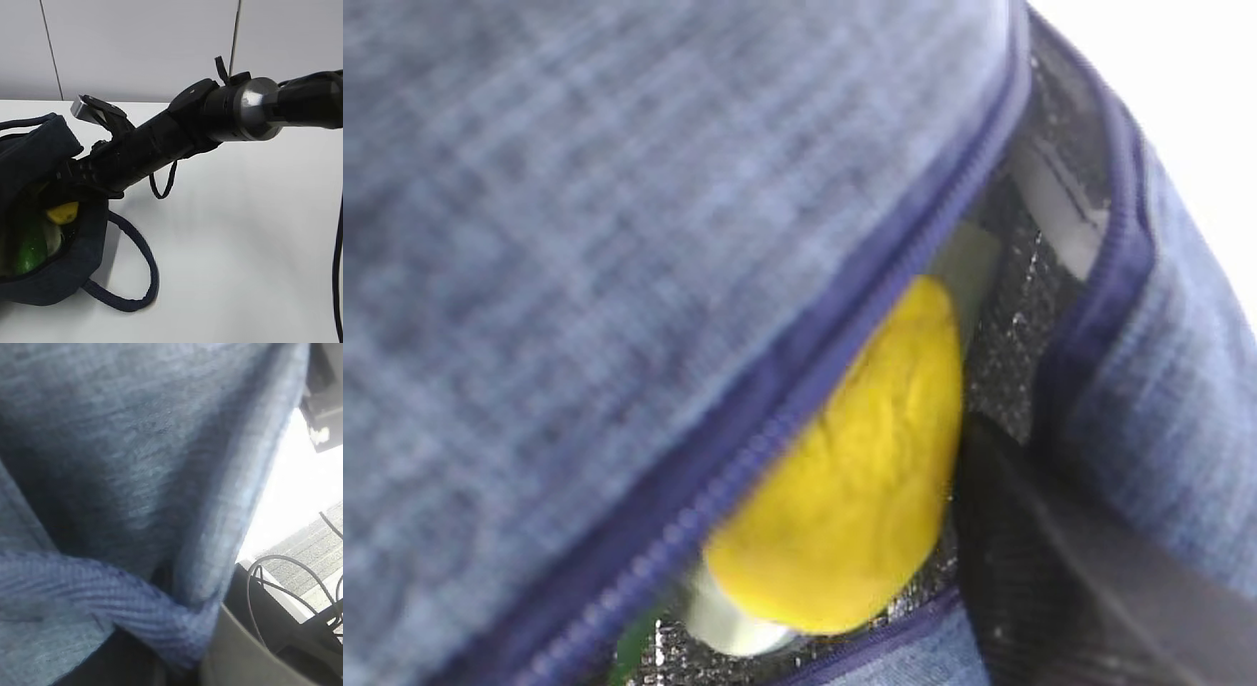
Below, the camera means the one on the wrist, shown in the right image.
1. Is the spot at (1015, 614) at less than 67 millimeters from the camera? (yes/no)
no
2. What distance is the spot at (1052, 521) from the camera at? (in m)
The spot at (1052, 521) appears at a camera distance of 0.086 meters.
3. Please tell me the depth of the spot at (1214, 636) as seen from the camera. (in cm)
The spot at (1214, 636) has a depth from the camera of 6.2 centimeters.
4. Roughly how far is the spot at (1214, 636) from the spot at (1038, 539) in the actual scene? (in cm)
The distance of the spot at (1214, 636) from the spot at (1038, 539) is about 2.6 centimeters.
